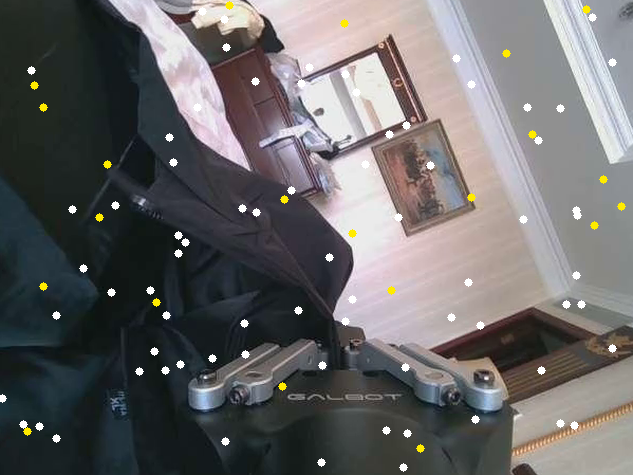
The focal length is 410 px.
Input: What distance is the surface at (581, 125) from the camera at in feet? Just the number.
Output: 8.6
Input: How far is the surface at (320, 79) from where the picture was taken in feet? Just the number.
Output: 11.2
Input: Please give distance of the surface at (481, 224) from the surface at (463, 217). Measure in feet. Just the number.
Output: 0.5
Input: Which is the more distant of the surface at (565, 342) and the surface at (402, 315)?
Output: surface at (402, 315)
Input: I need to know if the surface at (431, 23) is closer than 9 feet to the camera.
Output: no
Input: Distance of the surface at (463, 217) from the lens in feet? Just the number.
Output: 11.6
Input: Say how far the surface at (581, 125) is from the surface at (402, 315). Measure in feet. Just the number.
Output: 6.3
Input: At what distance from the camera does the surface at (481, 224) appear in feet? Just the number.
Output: 11.6
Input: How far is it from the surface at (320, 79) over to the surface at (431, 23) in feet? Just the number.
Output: 3.4
